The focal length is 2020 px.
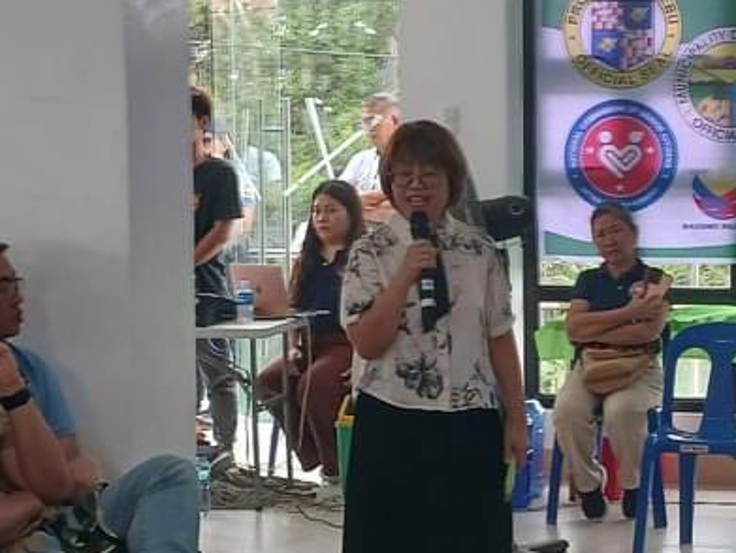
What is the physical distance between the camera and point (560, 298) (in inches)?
357

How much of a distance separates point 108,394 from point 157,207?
46cm

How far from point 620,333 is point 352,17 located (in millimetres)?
2462

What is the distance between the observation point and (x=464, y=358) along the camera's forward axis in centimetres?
503

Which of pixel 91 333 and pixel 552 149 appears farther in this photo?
pixel 552 149

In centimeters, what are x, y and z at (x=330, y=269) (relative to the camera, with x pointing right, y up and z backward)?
(-16, 3, -853)

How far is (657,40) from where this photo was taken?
8779 mm

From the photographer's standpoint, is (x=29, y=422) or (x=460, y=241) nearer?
(x=29, y=422)

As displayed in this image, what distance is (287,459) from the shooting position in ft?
29.2

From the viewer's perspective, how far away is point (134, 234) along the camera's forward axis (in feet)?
15.6

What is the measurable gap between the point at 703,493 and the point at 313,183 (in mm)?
2365

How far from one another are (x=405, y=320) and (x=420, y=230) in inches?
9.0

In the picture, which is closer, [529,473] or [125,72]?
[125,72]

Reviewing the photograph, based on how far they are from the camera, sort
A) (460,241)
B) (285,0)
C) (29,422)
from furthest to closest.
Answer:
1. (285,0)
2. (460,241)
3. (29,422)

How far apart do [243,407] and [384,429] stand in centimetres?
460

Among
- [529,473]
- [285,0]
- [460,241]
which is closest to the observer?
[460,241]

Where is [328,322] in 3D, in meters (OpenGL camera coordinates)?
(-0.16, -0.19, -8.53)

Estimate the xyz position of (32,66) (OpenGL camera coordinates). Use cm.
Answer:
(-78, 49, -480)

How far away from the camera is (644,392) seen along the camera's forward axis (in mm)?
7541

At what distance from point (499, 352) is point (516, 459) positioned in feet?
0.92

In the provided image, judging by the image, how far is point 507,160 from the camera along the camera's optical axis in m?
8.79

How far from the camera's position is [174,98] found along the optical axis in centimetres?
496

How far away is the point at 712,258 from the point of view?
8738mm
